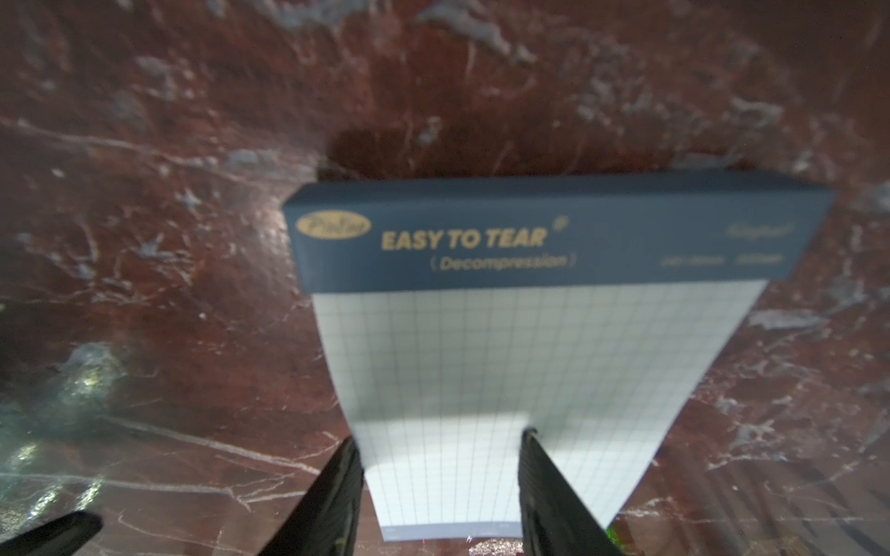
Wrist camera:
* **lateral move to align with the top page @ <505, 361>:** 1.6 centimeters to the right
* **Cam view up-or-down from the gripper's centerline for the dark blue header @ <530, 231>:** up
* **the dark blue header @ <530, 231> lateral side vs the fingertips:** right
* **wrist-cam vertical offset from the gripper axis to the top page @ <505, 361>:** 3.7 centimeters up
